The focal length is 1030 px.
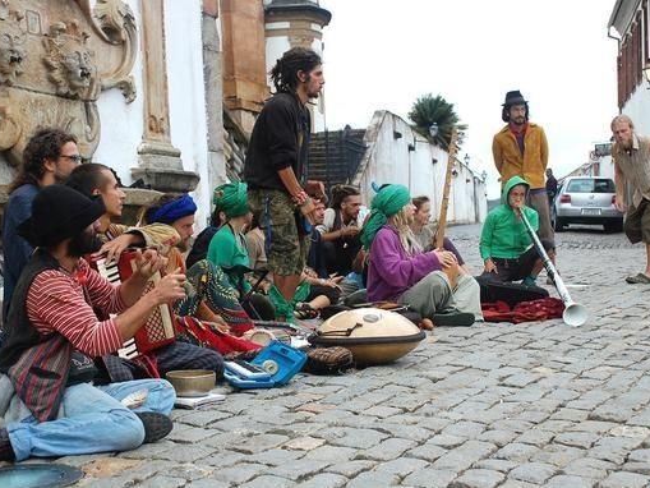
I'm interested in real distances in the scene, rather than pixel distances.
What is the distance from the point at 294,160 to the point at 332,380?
2195 mm

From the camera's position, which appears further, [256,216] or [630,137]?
[630,137]

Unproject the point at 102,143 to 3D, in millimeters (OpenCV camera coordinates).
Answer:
(-2376, -1072, 10963)

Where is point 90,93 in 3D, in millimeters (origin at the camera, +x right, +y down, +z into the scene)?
(-2413, -1541, 10525)

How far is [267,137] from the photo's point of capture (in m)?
7.48

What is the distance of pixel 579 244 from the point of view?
68.4 ft

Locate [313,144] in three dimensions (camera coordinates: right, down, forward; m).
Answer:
(-0.30, -2.62, 27.17)

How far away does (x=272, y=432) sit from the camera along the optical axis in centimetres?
452

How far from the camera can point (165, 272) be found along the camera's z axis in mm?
5679

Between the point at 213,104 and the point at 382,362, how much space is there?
9281 millimetres

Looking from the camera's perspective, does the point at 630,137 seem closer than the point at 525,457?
No

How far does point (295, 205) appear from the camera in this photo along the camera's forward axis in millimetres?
7444

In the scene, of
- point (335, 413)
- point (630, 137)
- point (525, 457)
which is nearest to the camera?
point (525, 457)

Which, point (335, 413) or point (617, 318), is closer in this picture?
point (335, 413)

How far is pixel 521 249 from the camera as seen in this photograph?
9948mm

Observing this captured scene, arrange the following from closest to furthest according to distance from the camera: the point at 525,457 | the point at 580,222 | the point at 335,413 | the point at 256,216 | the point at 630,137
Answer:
the point at 525,457
the point at 335,413
the point at 256,216
the point at 630,137
the point at 580,222

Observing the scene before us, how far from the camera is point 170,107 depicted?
491 inches

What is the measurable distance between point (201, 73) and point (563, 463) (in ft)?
32.9

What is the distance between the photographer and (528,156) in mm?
11091

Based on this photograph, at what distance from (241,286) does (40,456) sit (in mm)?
3786

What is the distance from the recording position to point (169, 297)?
405 centimetres

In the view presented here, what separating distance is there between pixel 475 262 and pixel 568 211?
1213 centimetres

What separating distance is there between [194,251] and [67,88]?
3.03 meters
